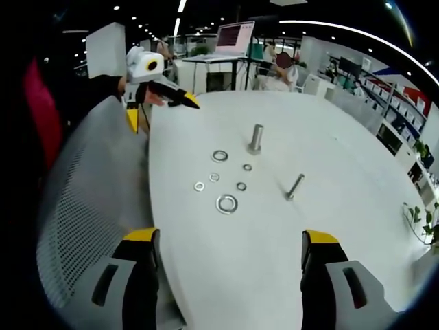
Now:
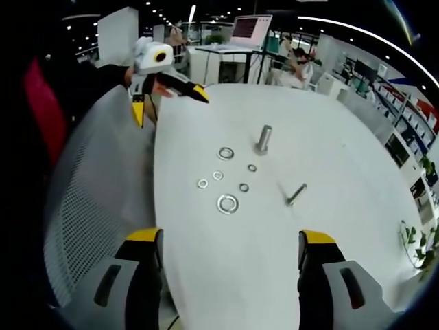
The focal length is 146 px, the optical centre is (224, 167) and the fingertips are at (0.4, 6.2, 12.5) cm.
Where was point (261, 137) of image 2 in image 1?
[253, 136]
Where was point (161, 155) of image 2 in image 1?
[156, 162]
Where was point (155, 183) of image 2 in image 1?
[151, 190]
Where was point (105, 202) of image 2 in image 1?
[100, 206]
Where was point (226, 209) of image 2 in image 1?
[226, 209]
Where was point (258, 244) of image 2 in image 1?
[262, 241]
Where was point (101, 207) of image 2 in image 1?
[97, 211]
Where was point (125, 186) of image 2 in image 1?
[121, 192]
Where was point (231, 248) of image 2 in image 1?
[234, 248]
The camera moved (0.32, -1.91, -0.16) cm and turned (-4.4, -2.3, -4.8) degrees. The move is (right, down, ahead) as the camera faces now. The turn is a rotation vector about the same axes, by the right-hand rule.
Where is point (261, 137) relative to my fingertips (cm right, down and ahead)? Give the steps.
In image 1: (253, 136)
Lens distortion: small
With the camera's turn undone = (253, 136) rotated by (4.4, 2.3, 4.8) degrees = (263, 127)
Shift in y = 127 - 137 = -10 px
Pixels from centre = 127 - 167 = -40 px
Depth = (focal length * move down - pixels from centre * move ahead) / shift = (146 * (-1.91) - (-40) * (-0.16)) / (-10) = (-278.86 - 6.4) / (-10) = -285.26 / (-10) = 28.5 cm
Right of the camera ≈ 7.6 cm
Down from the camera ≈ -6.2 cm
Offset = (right, down, depth) - fingertips = (7.6, -6.2, 28.5) - (0.4, 6.2, 12.5) = (7.2, -12.4, 16.0) cm
Is that point where the fingertips would close? no
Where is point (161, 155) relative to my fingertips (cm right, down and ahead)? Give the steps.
In image 1: (156, 162)
Lens distortion: small
With the camera's turn undone = (156, 162) rotated by (4.4, 2.3, 4.8) degrees = (164, 146)
Shift in y = 146 - 155 = -9 px, too small to triangulate
Depth ≈ 29.5 cm
Right of the camera ≈ -13.6 cm
Down from the camera ≈ -2.6 cm
Offset = (right, down, depth) - fingertips = (-13.6, -2.6, 29.5) - (0.4, 6.2, 12.5) = (-14.0, -8.8, 17.0) cm
Is that point where the fingertips would close? no
